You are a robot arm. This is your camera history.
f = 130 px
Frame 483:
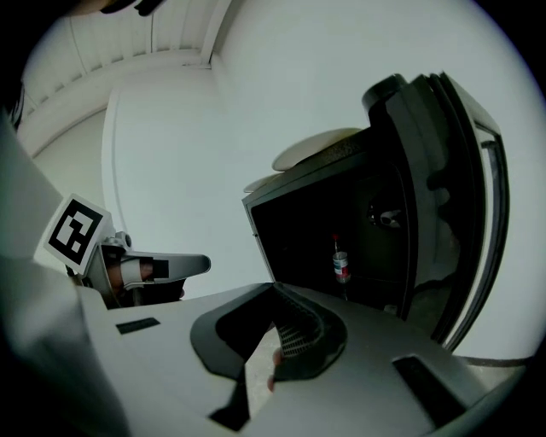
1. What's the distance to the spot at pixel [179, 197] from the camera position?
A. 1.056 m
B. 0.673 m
B
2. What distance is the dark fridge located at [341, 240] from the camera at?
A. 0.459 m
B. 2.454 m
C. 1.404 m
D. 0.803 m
A
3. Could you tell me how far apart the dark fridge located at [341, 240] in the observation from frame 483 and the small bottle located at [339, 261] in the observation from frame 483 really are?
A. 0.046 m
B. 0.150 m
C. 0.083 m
C
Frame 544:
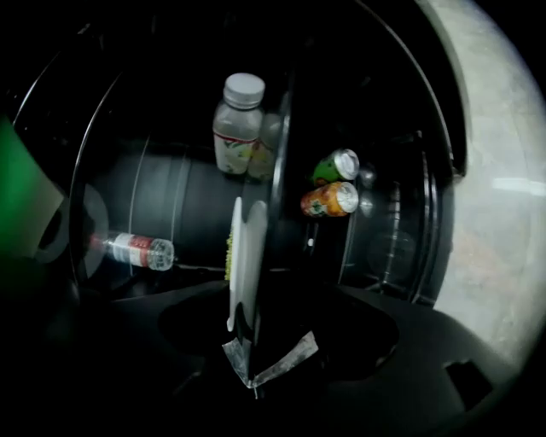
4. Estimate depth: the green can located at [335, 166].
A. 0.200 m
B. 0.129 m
A
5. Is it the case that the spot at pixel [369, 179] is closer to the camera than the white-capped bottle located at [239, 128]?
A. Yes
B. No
B
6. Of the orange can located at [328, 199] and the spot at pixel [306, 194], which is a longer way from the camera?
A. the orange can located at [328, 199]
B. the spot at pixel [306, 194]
B
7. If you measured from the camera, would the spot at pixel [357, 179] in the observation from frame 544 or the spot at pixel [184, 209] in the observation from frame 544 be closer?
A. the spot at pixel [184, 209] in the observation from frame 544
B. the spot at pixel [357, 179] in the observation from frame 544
B
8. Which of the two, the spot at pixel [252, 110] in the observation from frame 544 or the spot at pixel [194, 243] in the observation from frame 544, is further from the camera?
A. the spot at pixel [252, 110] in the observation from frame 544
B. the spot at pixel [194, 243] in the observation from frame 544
B
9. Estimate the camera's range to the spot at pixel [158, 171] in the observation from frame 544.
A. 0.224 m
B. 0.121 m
A
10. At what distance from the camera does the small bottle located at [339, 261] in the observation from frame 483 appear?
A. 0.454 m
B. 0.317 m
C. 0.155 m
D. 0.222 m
A
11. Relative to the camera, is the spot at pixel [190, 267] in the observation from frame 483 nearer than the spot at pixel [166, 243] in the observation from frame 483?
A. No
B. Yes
B
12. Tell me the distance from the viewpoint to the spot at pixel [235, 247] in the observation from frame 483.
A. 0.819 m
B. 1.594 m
A
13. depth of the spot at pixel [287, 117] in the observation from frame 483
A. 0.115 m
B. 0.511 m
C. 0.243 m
B
